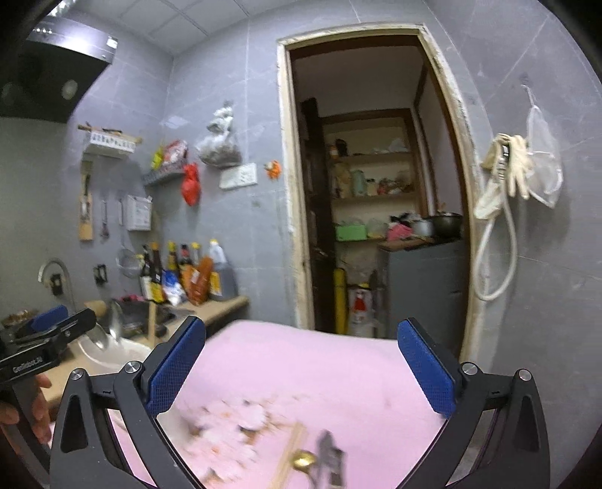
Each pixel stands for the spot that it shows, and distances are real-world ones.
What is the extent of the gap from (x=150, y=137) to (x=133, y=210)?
0.462 meters

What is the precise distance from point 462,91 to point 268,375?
1.152 m

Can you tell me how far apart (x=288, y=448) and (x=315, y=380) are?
14.8 centimetres

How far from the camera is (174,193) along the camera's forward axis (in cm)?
103.4

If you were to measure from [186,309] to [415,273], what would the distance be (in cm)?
107.3

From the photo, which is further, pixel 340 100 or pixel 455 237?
pixel 340 100

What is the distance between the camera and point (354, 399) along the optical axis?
0.935ft

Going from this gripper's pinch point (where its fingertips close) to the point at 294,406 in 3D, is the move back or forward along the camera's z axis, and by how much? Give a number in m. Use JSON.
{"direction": "forward", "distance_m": 0.156}

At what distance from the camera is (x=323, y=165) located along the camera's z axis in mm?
1717

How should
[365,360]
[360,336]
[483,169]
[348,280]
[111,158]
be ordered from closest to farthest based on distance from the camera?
[365,360]
[483,169]
[111,158]
[360,336]
[348,280]

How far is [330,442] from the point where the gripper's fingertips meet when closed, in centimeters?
21.2

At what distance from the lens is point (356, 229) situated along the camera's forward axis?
6.293 feet

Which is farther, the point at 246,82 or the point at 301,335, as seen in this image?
the point at 246,82

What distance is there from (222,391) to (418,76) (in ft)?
6.881

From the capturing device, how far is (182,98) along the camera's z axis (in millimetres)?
987

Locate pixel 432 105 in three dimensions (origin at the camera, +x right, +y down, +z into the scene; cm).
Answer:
(94.6, -103.0, 118.9)

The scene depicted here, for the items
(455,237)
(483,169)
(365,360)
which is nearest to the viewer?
(365,360)

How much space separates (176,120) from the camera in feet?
3.303

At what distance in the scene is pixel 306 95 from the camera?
6.190 ft

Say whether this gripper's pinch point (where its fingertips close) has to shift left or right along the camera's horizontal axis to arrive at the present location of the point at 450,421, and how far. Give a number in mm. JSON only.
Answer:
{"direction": "right", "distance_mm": 41}

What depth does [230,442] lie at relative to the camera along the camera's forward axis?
0.209m

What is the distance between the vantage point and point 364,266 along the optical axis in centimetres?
199.8

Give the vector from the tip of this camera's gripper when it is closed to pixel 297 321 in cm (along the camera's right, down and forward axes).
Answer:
(-0.4, 24.7, 78.0)

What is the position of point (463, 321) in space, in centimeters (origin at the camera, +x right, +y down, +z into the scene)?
(73.3, 31.3, 80.1)

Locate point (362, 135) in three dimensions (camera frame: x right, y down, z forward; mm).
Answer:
(616, -1125, 1985)

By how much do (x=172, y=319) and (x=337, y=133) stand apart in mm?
2118

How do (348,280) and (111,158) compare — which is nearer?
(111,158)
